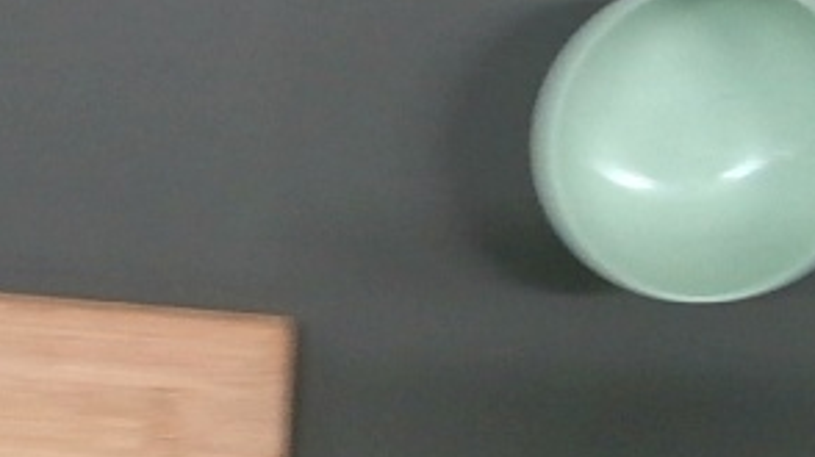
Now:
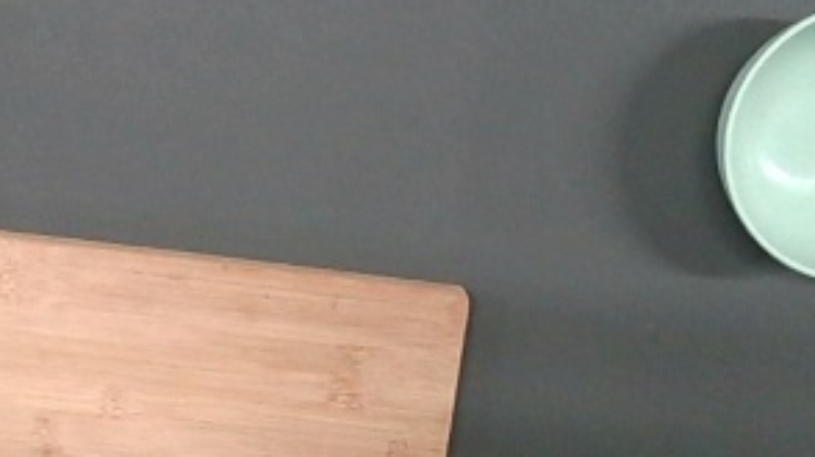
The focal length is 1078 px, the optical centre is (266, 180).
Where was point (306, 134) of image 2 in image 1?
[99, 157]
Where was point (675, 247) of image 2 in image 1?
[521, 262]
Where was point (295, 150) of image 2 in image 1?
[89, 176]
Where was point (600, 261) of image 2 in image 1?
[437, 282]
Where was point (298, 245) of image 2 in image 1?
[102, 278]
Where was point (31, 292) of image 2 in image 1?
out of view
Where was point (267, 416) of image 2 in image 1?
out of view
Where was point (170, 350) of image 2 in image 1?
out of view
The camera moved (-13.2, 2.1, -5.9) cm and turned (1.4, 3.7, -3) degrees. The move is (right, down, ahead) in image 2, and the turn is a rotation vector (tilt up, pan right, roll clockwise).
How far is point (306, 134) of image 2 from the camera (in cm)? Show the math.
In image 1: (99, 157)
Lens distortion: small
With the camera's turn undone = (99, 157) rotated by (-1.4, -3.7, 3) degrees = (28, 173)
Disparity in x = 28 - 306 = -278 px
Pixels from centre = 28 - 266 = -238 px
Depth = (focal length × move right - pixels from centre × move ahead) / disparity = (1078 × (-13.2) - (-238) × (-5.9)) / (-278) = (-14229.6 - 1404.2) / (-278) = -15633.8 / (-278) = 56.2 cm
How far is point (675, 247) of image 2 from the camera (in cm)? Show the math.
In image 1: (521, 262)
Lens distortion: small
With the camera's turn undone = (521, 262) rotated by (-1.4, -3.7, 3) degrees = (444, 299)
Disparity in x = 444 - 675 = -231 px
Pixels from centre = 444 - 266 = 178 px
Depth = (focal length × move right - pixels from centre × move ahead) / disparity = (1078 × (-13.2) - 178 × (-5.9)) / (-231) = (-14229.6 - (-1050.2)) / (-231) = -13179.4 / (-231) = 57.1 cm
